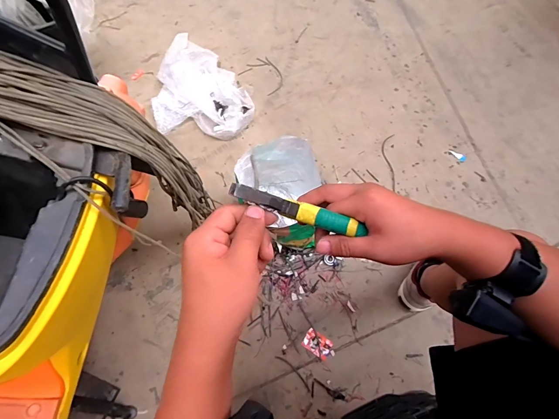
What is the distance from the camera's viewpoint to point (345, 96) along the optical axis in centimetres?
114.5

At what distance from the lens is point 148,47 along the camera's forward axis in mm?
1241

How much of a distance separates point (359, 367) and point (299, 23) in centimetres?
130.4

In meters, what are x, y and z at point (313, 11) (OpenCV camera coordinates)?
(0.147, -0.847, 1.335)

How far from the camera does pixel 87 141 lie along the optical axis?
389 millimetres

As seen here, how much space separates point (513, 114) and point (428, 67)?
34.3 cm

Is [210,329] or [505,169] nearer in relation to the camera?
[210,329]

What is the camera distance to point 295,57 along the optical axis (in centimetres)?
122.2

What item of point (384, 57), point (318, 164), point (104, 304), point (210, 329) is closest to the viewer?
point (210, 329)

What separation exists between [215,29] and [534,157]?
1.280 metres

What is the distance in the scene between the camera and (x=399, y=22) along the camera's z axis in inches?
51.03

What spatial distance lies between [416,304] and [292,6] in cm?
130.9

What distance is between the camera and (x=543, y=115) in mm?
1098

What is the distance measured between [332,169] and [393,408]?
661 mm

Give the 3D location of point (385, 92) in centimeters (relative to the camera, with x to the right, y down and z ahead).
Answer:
(38.8, -42.6, 113.8)

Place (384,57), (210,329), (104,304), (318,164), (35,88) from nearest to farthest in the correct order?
1. (210,329)
2. (35,88)
3. (104,304)
4. (318,164)
5. (384,57)

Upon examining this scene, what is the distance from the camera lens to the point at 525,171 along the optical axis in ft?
3.314

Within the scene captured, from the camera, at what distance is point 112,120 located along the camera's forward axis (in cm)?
40.2

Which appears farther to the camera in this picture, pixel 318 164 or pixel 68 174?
pixel 318 164

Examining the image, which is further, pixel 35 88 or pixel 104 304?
pixel 104 304

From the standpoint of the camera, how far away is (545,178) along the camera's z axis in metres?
0.992

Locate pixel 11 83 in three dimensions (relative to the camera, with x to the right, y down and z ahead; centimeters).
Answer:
(-30.9, -14.5, 36.0)

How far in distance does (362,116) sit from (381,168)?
222 millimetres
